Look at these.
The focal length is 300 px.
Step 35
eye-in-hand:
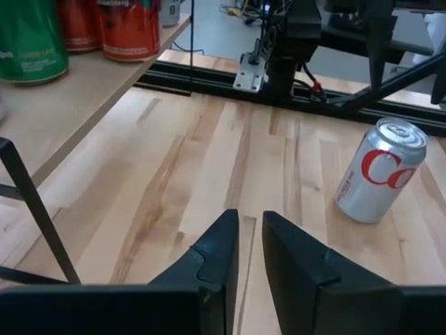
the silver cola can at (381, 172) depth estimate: 329 millimeters.
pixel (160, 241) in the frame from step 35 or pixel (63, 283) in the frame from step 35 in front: Pixel (63, 283) in the frame from step 35.
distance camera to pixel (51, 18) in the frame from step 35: 259 millimeters.
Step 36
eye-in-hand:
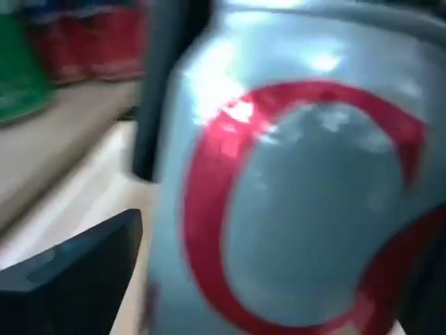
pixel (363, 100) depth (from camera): 49 millimeters.
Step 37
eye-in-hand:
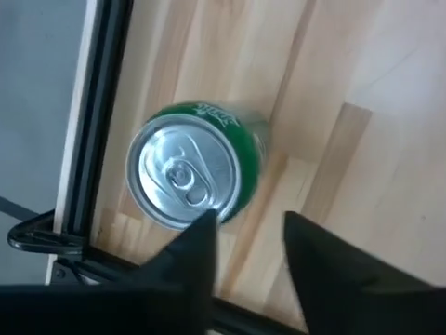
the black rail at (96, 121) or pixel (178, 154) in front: Pixel (178, 154).
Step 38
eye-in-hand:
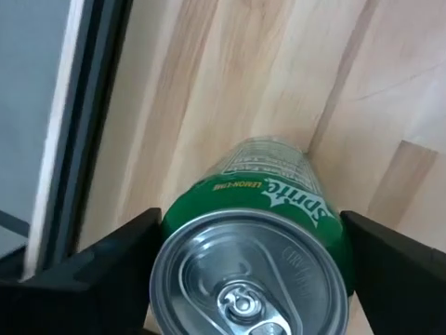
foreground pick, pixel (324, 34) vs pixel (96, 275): Pixel (96, 275).
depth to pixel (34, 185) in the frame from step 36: 171 millimeters.
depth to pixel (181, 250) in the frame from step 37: 72 millimeters.
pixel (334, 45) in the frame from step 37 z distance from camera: 219 millimeters.
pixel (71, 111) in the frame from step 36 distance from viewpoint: 241 millimeters.
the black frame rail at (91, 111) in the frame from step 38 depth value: 194 millimeters.
